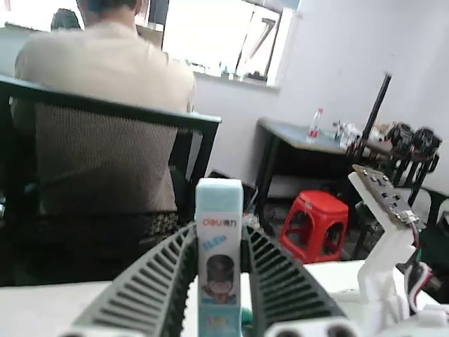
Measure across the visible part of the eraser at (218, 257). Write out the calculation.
Physical size ≈ 1.6 cm
Opposite edges: (198, 257), (240, 257)
Size in pixels = 240 − 198 = 42 px
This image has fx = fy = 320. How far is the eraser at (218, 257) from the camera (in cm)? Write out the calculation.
Distance from the camera = focal length × physical size ÷ size in pixels = 320 × 1.6 ÷ 42 = 12.2 cm
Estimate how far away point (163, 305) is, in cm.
8.7
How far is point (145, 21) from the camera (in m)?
2.13
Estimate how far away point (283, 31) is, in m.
2.49
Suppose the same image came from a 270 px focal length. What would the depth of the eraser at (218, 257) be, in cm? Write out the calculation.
Distance from the camera = focal length × physical size ÷ size in pixels = 270 × 1.6 ÷ 42 = 10.3 cm
